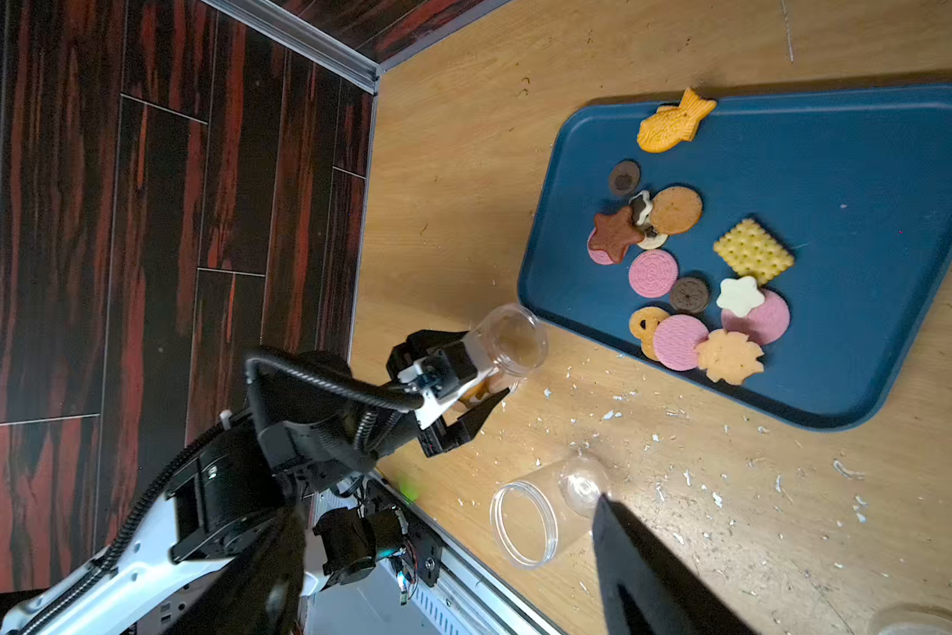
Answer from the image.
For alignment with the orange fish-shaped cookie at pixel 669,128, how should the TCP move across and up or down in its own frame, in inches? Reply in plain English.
It's 7.8 inches to the right and 3.0 inches up in the gripper's frame.
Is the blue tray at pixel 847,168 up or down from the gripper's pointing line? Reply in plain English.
To aim directly at the blue tray at pixel 847,168, the end effector must shift, in its own frame, up.
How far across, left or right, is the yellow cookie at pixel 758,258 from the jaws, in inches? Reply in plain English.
Roughly 9.6 inches to the right.
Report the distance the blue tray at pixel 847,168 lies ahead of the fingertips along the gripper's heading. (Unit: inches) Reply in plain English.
8.6 inches forward.
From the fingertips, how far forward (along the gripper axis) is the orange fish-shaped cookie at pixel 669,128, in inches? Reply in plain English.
Close to 12.0 inches.
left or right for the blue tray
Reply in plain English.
Confirmed: right.
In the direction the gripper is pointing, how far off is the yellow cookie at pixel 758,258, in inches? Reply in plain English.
8.6 inches more.
